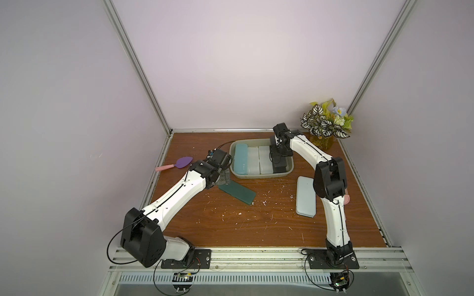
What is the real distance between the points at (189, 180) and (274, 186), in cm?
56.4
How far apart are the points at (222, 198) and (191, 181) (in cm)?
44.1
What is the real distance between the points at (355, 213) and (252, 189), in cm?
51.2
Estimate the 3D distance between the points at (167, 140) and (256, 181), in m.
0.69
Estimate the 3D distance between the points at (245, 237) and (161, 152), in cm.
77.2
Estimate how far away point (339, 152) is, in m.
1.14
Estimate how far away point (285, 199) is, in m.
0.92
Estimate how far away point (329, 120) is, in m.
0.89
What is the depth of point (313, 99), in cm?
108.8
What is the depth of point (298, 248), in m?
0.80
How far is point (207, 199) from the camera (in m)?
0.93
